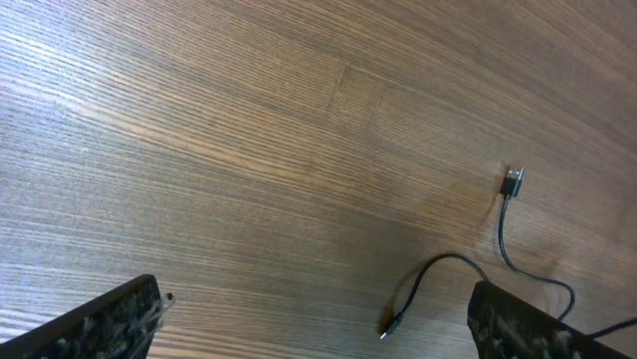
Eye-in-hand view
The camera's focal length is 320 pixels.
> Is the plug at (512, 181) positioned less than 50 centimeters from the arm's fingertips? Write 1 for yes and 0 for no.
1
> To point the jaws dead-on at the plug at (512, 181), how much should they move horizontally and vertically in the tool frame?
18.4 centimeters right and 6.4 centimeters down
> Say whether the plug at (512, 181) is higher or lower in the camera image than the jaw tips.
higher
